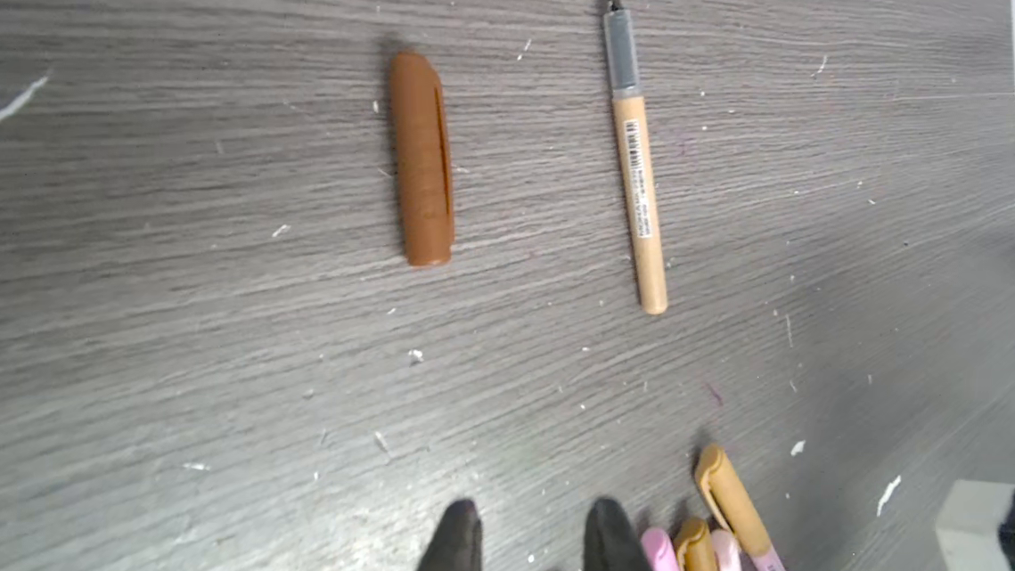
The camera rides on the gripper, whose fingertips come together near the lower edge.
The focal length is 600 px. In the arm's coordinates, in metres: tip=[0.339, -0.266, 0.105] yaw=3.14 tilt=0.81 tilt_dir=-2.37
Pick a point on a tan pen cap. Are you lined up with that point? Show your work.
Tan pen cap: at (717, 478)
Where the gripper would land if lowered vertically: (327, 413)
Gap right in the picture ≈ 0.163 m
Gap up in the picture ≈ -0.051 m
Picture right, in the arm's axes = (cos(yaw), sin(yaw)) = (cos(3.14), sin(3.14)) = (-1.000, 0.002)
Picture up, in the arm's axes = (-sin(yaw), cos(yaw)) = (-0.002, -1.000)
Move = gap right × picture right + gap up × picture up = 0.163 × (-1.000, 0.002) + (-0.051) × (-0.002, -1.000) = (-0.163, 0.051) m
New position = tip + move = (0.339, -0.266) + (-0.163, 0.051) = (0.176, -0.215) m
Length of the move = √((-0.163)² + 0.051²) = 0.171 m
Lined up (within 0.02 m)? 0.171 ≥ 0.02, so no
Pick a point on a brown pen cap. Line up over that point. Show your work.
Brown pen cap: at (414, 85)
Where the gripper would land if lowered vertically: (327, 413)
Gap right in the picture ≈ 0.019 m
Gap up in the picture ≈ 0.086 m
Picture right, in the arm's axes = (cos(yaw), sin(yaw)) = (cos(3.14), sin(3.14)) = (-1.000, 0.002)
Picture up, in the arm's axes = (-sin(yaw), cos(yaw)) = (-0.002, -1.000)
Move = gap right × picture right + gap up × picture up = 0.019 × (-1.000, 0.002) + 0.086 × (-0.002, -1.000) = (-0.019, -0.086) m
New position = tip + move = (0.339, -0.266) + (-0.019, -0.086) = (0.320, -0.352) m
Length of the move = √((-0.019)² + (-0.086)²) = 0.088 m
Lined up already (within 0.02 m)? 0.088 ≥ 0.02, so no
